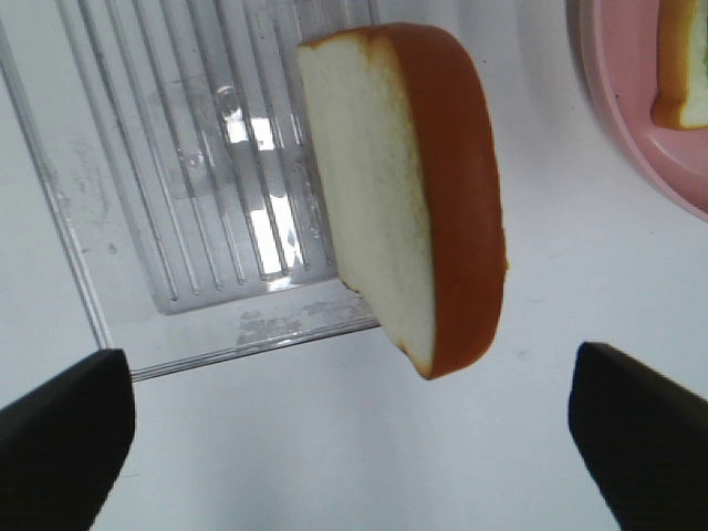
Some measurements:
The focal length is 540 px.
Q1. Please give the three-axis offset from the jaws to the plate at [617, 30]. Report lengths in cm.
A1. 11.9 cm to the right, then 7.3 cm up, then 15.6 cm forward

